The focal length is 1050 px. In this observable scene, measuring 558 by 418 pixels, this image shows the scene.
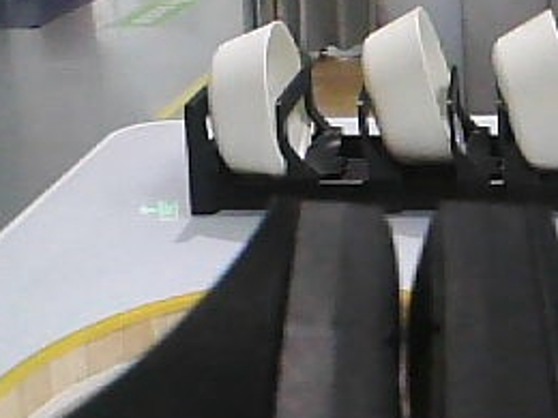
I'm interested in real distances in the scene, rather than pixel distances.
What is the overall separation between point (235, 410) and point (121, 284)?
1.953ft

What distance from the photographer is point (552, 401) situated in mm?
83

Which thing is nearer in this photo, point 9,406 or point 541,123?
point 9,406

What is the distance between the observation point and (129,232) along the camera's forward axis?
74.1cm

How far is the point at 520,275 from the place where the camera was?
10.0 cm

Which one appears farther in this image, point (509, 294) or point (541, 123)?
point (541, 123)

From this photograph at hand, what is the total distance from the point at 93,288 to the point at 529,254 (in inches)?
22.98

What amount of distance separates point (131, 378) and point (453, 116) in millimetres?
712

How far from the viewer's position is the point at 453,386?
0.085 metres

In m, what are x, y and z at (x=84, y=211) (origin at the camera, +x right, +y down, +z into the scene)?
(-0.137, 0.000, 0.784)

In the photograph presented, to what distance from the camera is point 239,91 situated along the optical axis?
2.387 feet

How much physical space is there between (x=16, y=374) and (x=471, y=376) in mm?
390

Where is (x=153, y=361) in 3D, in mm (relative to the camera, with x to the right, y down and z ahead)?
(-10, 12, 88)

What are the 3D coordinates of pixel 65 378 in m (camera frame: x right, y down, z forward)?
(-0.087, 0.068, 0.469)

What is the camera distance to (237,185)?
2.472ft

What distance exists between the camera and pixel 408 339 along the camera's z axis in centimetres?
10.6

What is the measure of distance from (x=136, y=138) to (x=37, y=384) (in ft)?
1.605

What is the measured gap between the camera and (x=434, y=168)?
73.4 centimetres

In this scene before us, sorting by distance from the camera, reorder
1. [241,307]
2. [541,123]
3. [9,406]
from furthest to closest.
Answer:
[541,123] > [9,406] > [241,307]

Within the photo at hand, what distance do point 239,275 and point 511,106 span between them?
616mm

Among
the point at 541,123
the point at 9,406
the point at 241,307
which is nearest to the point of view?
the point at 241,307

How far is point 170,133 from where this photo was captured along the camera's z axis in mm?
937
